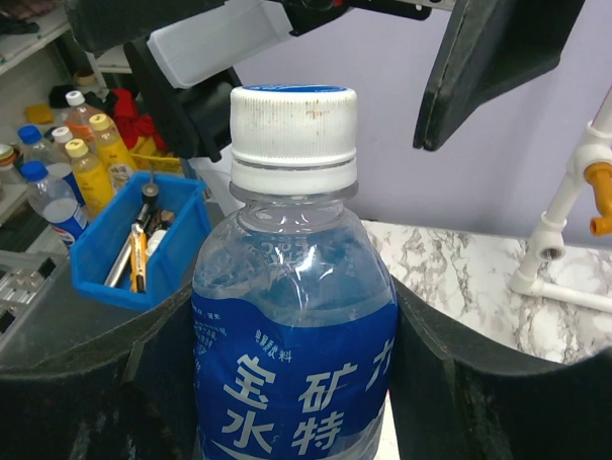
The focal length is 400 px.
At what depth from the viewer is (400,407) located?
10.8 centimetres

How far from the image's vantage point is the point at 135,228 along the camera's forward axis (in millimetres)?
739

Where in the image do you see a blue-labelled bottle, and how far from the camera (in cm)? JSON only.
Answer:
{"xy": [292, 380], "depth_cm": 9.0}

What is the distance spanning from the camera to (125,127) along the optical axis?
2.051m

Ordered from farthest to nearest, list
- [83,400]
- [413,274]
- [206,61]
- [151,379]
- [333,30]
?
1. [413,274]
2. [333,30]
3. [206,61]
4. [151,379]
5. [83,400]

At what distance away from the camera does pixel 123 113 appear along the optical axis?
2025 millimetres

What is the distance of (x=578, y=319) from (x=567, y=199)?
24.9 centimetres

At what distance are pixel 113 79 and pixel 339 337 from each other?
2.759 metres

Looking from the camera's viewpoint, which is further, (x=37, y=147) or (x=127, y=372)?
(x=37, y=147)

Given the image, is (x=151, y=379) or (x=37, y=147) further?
(x=37, y=147)

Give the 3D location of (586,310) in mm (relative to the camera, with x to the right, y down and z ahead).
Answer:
(470, 135, 646)

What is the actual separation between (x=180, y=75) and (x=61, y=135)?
19.42 inches

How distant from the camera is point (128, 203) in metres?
0.743

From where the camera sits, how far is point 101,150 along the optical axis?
2.388 feet

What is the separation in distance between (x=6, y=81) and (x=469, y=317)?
8.788 feet

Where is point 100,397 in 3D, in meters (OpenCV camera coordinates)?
(-0.035, 0.028, 0.067)

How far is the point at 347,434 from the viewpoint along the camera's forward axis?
4.01 inches

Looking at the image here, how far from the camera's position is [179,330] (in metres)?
0.103
